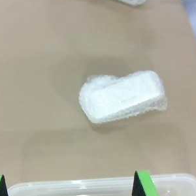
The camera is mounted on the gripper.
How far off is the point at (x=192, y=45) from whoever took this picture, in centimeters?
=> 55.4
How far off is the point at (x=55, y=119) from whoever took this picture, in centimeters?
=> 48.9
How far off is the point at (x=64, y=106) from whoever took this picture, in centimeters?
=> 49.9
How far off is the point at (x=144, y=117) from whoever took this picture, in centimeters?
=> 48.9
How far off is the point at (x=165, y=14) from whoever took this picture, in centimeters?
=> 58.9
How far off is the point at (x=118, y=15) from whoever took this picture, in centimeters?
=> 58.7
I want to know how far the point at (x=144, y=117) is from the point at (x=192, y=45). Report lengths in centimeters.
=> 23.0
